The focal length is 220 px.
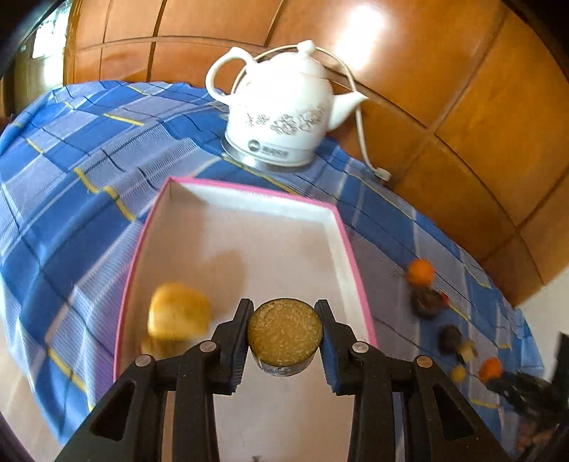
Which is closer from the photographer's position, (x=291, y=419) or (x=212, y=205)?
(x=291, y=419)

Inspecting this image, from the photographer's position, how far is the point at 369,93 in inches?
12.76

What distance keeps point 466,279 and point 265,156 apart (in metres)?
0.474

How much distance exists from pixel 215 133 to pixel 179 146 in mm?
80

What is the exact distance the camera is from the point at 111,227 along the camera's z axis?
0.162 meters

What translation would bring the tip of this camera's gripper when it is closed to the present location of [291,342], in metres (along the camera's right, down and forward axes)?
(0.004, 0.006, -0.041)

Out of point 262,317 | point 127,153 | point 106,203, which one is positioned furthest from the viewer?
point 127,153

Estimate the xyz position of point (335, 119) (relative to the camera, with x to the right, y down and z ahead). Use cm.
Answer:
(7.6, -18.6, 27.0)

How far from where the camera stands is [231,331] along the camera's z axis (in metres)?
0.087

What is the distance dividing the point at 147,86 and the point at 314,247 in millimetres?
622

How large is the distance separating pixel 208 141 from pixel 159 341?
0.288 m

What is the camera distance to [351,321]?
18.4cm

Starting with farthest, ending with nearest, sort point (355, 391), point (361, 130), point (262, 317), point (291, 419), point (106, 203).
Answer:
point (361, 130)
point (106, 203)
point (291, 419)
point (262, 317)
point (355, 391)

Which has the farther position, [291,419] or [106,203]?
[106,203]

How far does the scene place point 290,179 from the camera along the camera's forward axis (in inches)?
11.77

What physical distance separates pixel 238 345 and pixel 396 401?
0.186 meters

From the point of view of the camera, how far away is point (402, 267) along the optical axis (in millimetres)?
277

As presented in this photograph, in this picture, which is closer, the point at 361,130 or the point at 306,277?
the point at 306,277

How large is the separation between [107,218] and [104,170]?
91 mm

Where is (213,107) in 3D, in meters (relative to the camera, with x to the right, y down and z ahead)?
(-0.142, -0.287, 0.366)

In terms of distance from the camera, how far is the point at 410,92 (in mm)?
284

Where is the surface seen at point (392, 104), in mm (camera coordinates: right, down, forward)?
(215, -281, 320)

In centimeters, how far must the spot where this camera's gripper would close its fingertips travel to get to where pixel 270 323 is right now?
3.6

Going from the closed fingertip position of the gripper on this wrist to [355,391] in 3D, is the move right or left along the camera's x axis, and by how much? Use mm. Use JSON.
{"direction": "right", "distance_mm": 26}

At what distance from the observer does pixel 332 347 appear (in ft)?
0.257

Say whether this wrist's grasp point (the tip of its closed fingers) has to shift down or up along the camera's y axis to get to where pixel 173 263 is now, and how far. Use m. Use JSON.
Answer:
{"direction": "up", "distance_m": 0.021}

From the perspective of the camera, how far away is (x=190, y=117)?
0.305 meters
